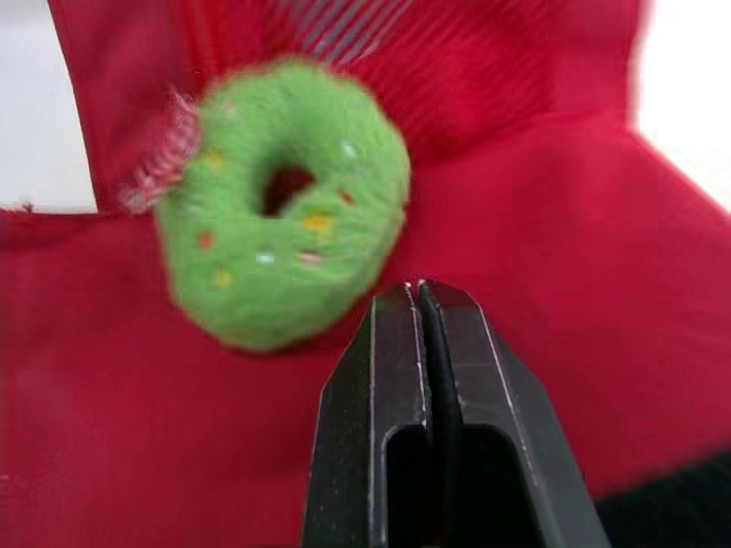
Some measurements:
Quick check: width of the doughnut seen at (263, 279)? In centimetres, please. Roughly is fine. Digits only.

5

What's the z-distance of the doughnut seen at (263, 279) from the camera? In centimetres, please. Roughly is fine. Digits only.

9

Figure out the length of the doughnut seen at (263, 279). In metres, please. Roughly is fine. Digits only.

0.07

